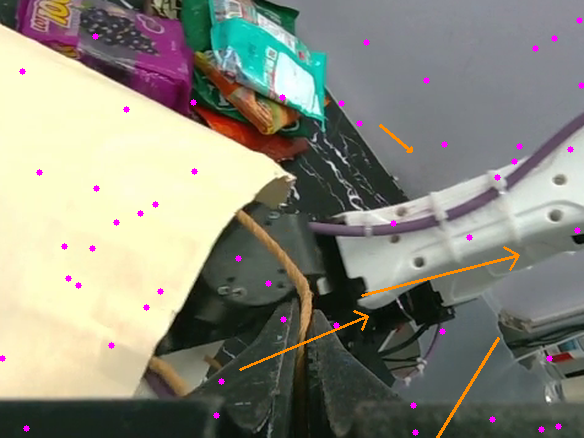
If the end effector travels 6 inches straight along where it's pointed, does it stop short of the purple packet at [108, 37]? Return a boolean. True
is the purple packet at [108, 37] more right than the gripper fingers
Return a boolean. False
